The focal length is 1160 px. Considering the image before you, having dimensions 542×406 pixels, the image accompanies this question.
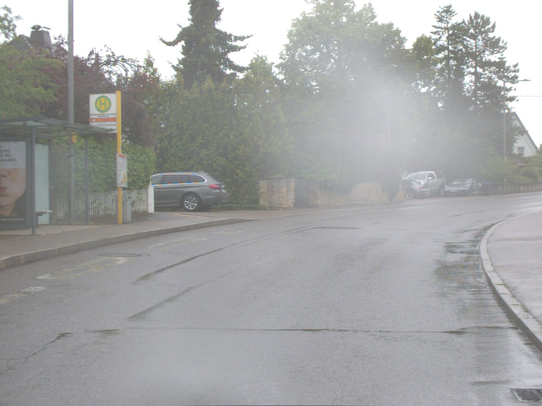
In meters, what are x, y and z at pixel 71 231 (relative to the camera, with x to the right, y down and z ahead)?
(-4.20, 0.61, 24.43)

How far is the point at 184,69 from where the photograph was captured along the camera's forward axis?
54520 millimetres

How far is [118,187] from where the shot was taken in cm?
3273

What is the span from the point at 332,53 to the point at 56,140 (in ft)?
92.9

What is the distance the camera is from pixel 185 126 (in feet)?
160

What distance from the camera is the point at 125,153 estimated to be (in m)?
33.0

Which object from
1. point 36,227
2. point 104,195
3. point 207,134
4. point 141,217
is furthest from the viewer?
point 207,134

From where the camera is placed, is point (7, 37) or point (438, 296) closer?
point (438, 296)

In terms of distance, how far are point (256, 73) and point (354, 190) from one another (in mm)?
9189

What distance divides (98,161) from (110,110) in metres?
2.06

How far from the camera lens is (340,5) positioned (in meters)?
53.5

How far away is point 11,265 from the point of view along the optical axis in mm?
18044

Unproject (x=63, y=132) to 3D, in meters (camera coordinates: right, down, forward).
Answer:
(-5.14, -1.73, 28.75)

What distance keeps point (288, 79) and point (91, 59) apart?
74.1ft

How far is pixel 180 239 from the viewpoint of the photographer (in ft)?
82.8

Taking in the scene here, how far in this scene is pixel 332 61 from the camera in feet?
178

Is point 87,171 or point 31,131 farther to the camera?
point 87,171

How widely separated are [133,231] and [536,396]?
57.1 ft

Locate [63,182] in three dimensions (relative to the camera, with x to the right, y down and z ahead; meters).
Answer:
(-5.19, -0.50, 29.10)

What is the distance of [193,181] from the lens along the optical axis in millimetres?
42096

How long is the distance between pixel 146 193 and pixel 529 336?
24.2 meters

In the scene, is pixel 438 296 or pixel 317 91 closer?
pixel 438 296

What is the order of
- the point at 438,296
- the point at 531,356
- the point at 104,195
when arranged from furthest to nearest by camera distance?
the point at 104,195 > the point at 438,296 > the point at 531,356
